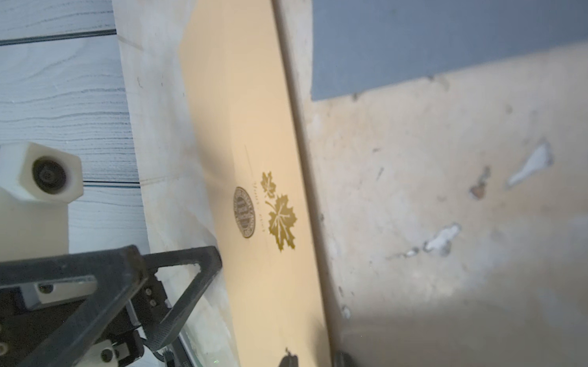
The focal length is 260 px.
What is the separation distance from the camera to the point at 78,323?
0.102 metres

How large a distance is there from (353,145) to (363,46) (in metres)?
0.023

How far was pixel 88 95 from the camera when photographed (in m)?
0.448

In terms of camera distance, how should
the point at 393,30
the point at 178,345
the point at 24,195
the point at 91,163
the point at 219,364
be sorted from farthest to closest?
1. the point at 91,163
2. the point at 178,345
3. the point at 219,364
4. the point at 24,195
5. the point at 393,30

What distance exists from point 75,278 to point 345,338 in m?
0.112

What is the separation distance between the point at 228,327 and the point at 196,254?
53 millimetres

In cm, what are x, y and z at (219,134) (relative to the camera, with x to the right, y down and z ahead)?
(-3.8, -2.3, 14.7)

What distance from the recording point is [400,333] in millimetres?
66

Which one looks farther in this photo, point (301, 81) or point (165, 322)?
point (165, 322)

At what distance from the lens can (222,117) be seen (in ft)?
0.460

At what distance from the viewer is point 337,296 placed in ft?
0.276

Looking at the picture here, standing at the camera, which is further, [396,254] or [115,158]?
[115,158]

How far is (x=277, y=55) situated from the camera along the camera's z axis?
9.2 cm

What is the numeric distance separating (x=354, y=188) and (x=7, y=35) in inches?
21.30

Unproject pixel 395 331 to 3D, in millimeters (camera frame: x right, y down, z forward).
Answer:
(28, 38, 67)

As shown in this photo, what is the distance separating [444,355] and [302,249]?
0.051 m

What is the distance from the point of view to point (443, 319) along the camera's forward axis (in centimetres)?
5.6

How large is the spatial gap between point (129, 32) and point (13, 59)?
22.6 centimetres

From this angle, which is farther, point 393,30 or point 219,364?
point 219,364

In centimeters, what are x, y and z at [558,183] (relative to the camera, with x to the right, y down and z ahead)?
(4.3, 0.0, 4.0)

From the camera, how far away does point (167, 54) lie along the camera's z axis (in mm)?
210

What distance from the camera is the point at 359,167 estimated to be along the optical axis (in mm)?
72

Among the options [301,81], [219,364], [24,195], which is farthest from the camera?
[219,364]
